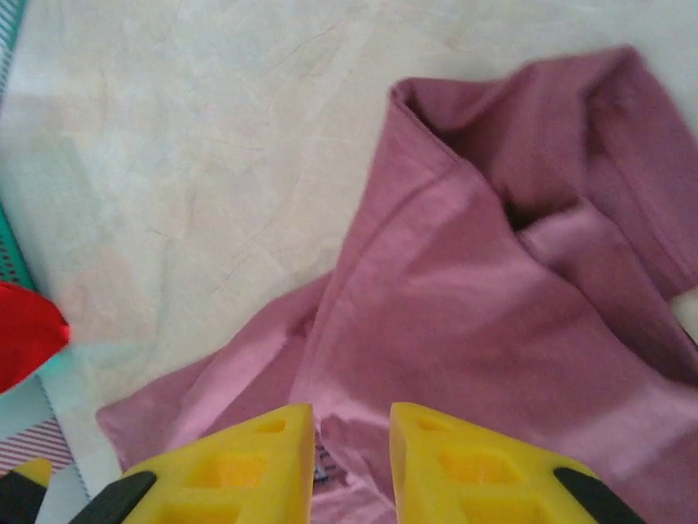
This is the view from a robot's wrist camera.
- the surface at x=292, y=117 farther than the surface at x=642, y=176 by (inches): 3.7
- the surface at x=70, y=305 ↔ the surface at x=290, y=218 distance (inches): 15.9
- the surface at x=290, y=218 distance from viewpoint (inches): 9.9
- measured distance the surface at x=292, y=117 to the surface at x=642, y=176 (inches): 6.5
